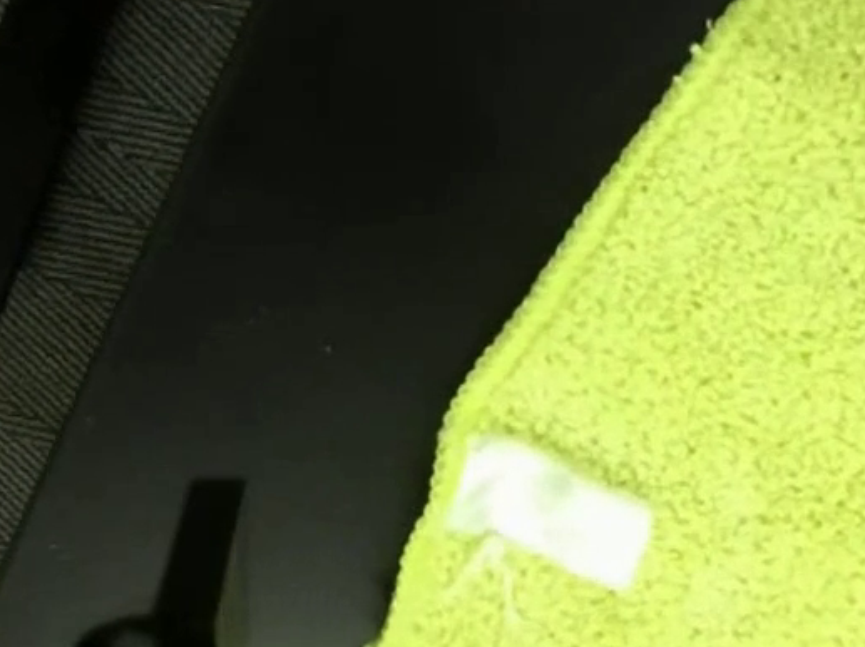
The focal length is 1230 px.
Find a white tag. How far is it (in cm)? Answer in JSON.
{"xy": [552, 514], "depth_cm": 23.5}
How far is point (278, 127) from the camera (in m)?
0.227
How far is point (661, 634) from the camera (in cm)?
23.9
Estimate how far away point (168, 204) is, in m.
0.235
